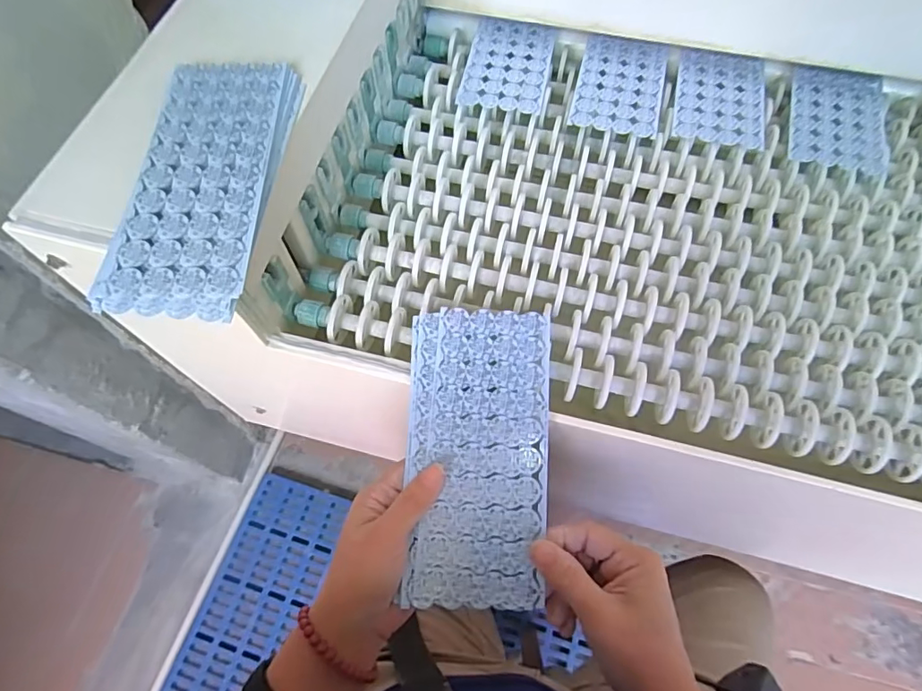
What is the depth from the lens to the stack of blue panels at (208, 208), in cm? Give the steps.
Edges: (253, 64), (156, 315)
True span across the view ≈ 17.7 cm
Apparent span = √((253 - 156)² + (315 - 64)²) = 269 px
Focal length ≈ 520 px
Distance from the camera = focal length · true span / apparent span = 520 · 17.7 / 269 = 34.2 cm
